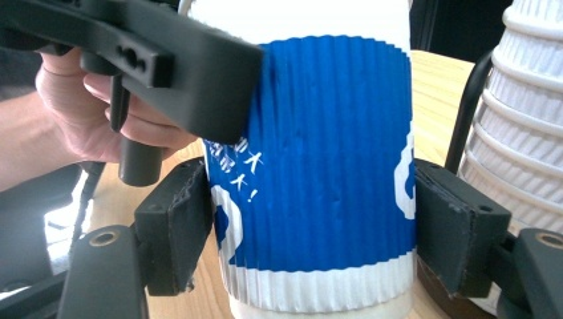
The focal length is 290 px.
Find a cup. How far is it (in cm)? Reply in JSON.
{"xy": [311, 182], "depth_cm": 6.4}
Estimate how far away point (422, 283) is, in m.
0.17
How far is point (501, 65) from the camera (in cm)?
11.0
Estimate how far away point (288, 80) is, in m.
0.06
